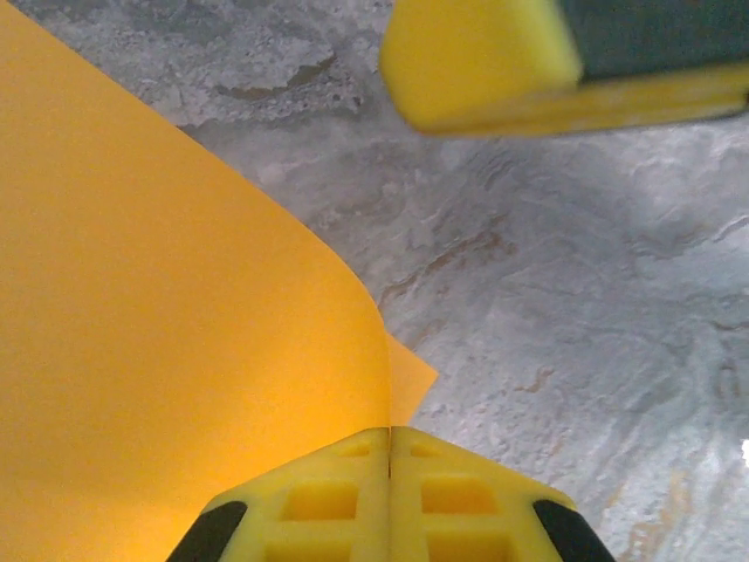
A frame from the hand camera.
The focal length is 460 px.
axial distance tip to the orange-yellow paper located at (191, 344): 3 centimeters.
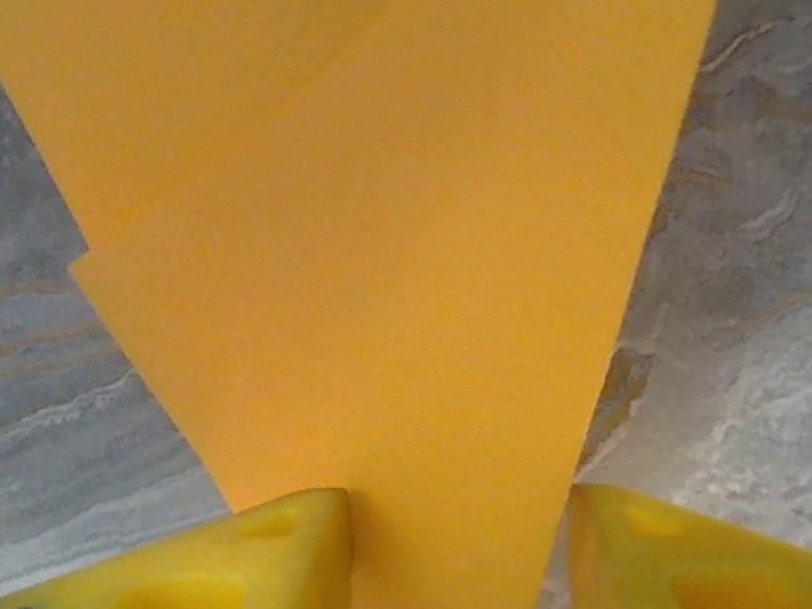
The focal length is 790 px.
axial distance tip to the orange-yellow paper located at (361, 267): 3 centimeters.
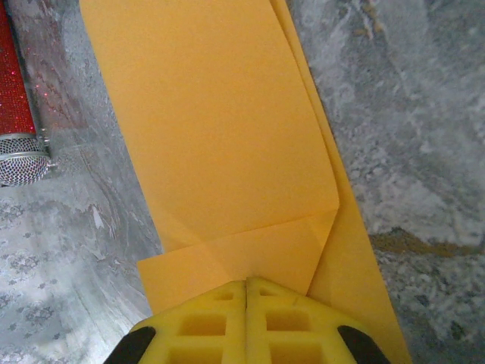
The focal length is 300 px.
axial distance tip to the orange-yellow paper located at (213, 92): 2 centimeters.
